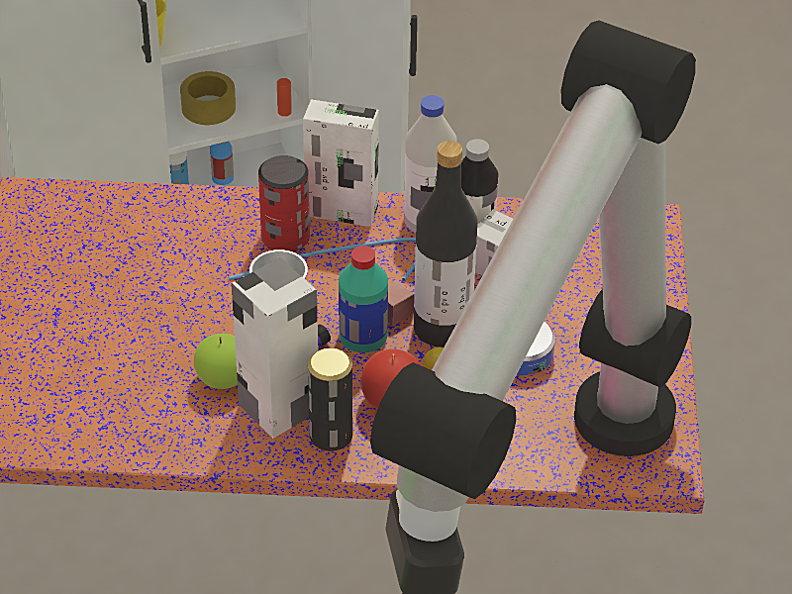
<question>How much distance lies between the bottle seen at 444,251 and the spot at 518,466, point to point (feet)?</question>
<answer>0.9</answer>
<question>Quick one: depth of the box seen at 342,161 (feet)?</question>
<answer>8.8</answer>
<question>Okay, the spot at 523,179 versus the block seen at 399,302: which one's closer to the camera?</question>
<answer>block seen at 399,302</answer>
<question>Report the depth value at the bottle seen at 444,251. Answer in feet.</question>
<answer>8.1</answer>
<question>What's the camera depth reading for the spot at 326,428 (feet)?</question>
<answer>7.9</answer>
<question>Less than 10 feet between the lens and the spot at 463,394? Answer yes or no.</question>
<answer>Yes</answer>
